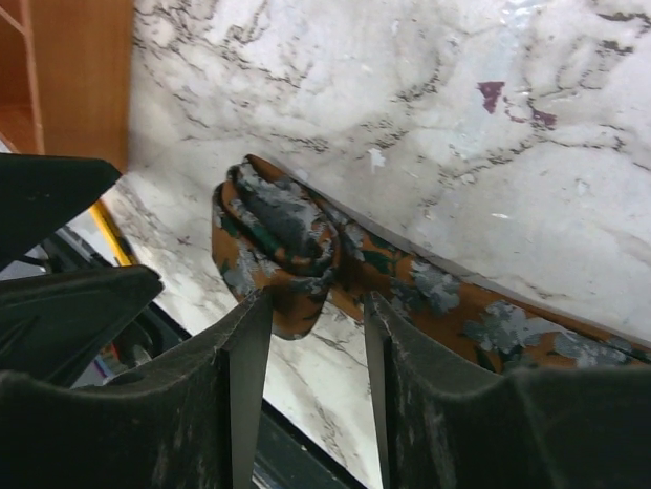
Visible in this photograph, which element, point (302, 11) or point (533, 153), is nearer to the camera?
point (533, 153)

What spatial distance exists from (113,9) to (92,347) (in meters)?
0.170

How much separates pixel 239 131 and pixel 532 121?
0.422 feet

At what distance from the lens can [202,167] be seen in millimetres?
223

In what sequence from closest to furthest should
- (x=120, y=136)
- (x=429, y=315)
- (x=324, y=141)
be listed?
(x=429, y=315), (x=324, y=141), (x=120, y=136)

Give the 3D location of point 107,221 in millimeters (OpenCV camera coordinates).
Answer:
(-168, -17, 317)

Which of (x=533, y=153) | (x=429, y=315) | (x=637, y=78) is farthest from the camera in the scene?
(x=429, y=315)

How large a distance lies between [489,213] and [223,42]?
13.6cm

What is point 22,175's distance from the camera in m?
0.176

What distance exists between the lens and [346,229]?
0.161 meters

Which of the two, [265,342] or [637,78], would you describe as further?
[265,342]

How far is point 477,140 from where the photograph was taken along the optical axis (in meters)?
0.129

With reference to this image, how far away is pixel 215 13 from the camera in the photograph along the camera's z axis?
18.0cm

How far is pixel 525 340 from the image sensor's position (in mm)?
126

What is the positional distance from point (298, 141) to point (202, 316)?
0.508 ft

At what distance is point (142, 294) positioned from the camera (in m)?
0.142

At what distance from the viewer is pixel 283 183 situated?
6.85 inches

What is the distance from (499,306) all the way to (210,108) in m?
0.160

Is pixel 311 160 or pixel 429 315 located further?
pixel 311 160

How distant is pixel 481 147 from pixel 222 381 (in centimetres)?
10.2

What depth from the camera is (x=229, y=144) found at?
20.3 cm

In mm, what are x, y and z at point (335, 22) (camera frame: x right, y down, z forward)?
(4, -79, 146)

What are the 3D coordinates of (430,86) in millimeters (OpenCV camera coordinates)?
(34, -51, 133)
